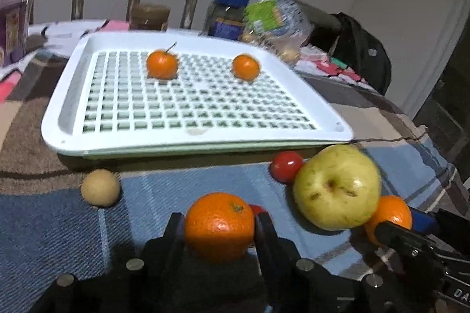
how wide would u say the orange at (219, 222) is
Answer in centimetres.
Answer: 3.4 cm
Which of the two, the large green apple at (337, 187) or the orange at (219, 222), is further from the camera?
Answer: the large green apple
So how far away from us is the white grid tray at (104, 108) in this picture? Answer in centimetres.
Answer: 21.3 cm
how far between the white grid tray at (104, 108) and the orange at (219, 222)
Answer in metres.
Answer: 0.173 m
